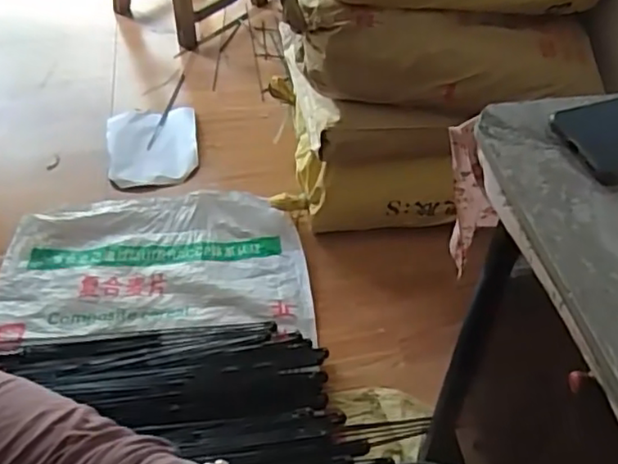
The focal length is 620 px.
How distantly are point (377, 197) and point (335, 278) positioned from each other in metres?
0.20

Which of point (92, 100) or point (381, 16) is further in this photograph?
point (92, 100)

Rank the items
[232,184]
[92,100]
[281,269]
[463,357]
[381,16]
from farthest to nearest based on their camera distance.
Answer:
[92,100]
[232,184]
[281,269]
[381,16]
[463,357]

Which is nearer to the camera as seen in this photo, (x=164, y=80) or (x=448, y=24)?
(x=448, y=24)

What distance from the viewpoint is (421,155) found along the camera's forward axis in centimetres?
132.8

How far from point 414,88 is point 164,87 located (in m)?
1.07

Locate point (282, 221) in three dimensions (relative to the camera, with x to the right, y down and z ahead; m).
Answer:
(-0.057, -0.026, 1.439)

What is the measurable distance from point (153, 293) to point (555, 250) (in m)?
1.06

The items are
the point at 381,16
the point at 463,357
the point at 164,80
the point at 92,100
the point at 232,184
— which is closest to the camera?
the point at 463,357

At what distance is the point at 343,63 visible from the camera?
1.17 m

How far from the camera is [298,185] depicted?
58.25 inches

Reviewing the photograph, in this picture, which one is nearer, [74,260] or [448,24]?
[448,24]

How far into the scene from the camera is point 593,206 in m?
0.43

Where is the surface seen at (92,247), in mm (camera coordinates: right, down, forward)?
(-475, 29, 1436)

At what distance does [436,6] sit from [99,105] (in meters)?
1.09

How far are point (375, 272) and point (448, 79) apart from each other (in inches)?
17.79

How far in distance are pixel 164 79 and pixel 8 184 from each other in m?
0.61

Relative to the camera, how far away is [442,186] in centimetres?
137.2

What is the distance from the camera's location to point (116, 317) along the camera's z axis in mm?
1317

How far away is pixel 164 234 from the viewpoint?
1472mm

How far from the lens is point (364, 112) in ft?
4.13

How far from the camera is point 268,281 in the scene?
4.469ft

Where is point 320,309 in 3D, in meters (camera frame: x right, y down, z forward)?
(0.027, 0.158, 1.321)
